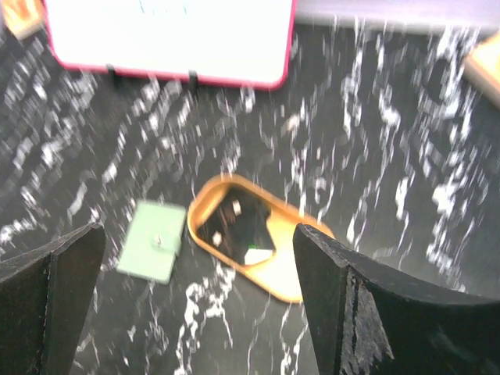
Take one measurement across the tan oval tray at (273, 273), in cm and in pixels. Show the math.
Real size ≈ 10.7 cm
Opposite edges: (236, 270), (278, 198)
Size in pixels = √((278 - 236)² + (270 - 198)²) = 83 px
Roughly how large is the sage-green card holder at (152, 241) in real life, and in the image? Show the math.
Real size ≈ 10.7 cm
Opposite edges: (142, 277), (164, 204)
Size in pixels = √((164 - 142)² + (277 - 204)²) = 76 px
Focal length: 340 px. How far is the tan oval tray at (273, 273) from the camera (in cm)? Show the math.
Depth = focal length · real size / size in pixels = 340 · 10.7 / 83 = 43.8 cm
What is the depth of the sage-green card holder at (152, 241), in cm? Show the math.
Depth = focal length · real size / size in pixels = 340 · 10.7 / 76 = 47.9 cm
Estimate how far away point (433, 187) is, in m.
0.454
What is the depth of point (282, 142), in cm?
51.5
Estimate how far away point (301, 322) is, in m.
0.424
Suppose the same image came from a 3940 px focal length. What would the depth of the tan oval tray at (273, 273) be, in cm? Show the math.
Depth = focal length · real size / size in pixels = 3940 · 10.7 / 83 = 507.9 cm
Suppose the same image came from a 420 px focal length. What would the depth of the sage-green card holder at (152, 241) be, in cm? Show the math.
Depth = focal length · real size / size in pixels = 420 · 10.7 / 76 = 59.1 cm
